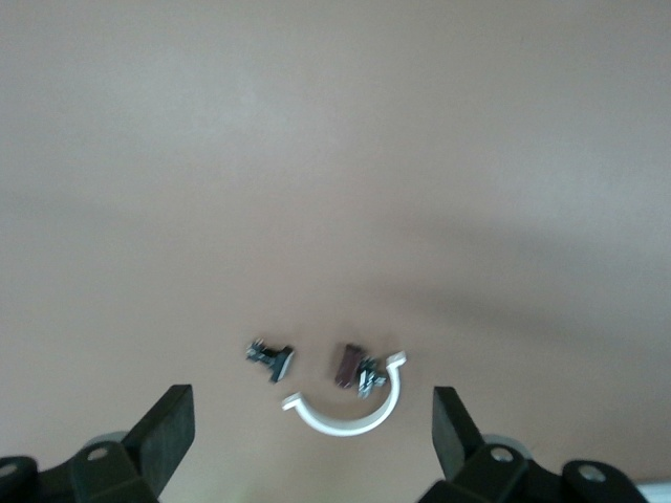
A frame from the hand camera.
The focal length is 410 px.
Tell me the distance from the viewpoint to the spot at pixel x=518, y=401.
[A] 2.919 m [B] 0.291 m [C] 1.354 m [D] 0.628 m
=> D
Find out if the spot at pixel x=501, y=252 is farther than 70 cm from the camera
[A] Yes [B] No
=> B
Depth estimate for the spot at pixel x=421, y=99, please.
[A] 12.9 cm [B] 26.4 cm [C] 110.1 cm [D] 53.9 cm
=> D
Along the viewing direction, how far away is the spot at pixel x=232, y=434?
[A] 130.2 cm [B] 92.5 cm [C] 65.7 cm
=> C
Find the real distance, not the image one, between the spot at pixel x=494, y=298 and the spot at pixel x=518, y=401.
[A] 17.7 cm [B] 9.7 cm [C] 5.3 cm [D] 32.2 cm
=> A
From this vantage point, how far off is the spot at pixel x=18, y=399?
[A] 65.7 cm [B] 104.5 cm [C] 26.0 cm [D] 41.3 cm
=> A
